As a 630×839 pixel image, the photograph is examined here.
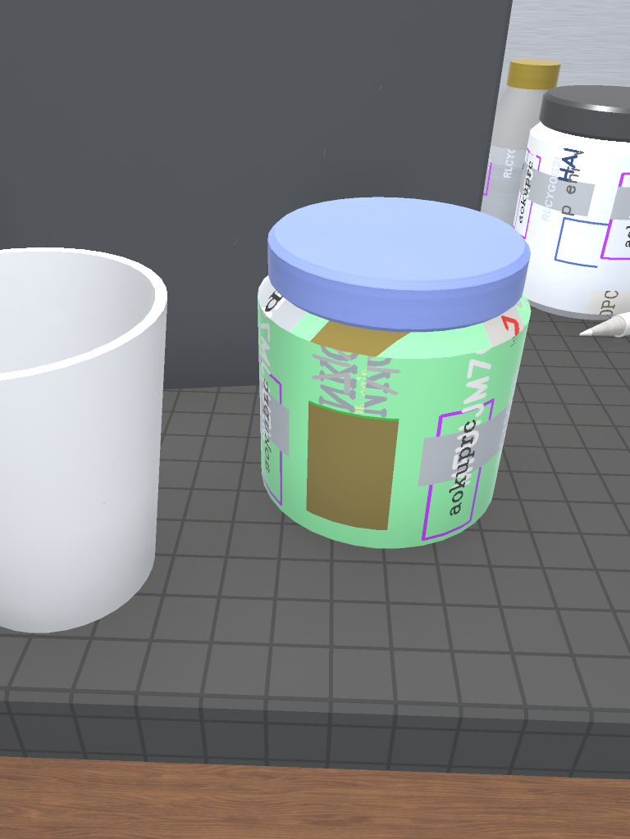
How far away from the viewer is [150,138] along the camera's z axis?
0.846ft

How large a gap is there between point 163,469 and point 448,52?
0.606ft

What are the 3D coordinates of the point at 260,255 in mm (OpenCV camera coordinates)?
(-22, -67, 287)

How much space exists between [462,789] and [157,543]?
99.7 centimetres

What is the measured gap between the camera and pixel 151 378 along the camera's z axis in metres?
0.177

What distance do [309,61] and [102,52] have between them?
71mm

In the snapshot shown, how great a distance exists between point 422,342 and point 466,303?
1.5cm

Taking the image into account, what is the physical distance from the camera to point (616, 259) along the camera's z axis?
0.362 m

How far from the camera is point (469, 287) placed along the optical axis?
0.603 ft

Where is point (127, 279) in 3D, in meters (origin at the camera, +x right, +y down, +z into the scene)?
(-0.053, -0.040, 0.202)

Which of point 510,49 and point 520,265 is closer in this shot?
point 520,265

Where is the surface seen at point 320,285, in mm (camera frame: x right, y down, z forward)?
(1, -36, 188)

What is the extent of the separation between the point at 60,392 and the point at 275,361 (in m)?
0.073

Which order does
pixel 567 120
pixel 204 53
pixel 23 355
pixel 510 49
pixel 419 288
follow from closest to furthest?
pixel 419 288, pixel 23 355, pixel 204 53, pixel 567 120, pixel 510 49

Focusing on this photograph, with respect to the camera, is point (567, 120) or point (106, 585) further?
point (567, 120)

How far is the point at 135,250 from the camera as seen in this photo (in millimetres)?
280

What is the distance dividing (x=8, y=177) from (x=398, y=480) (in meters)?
0.181

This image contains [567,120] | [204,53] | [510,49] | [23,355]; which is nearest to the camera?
[23,355]

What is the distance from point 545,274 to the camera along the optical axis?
38.0 cm

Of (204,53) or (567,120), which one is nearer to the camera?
(204,53)

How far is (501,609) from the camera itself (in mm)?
213

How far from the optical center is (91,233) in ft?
0.899

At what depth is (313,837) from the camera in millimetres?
985
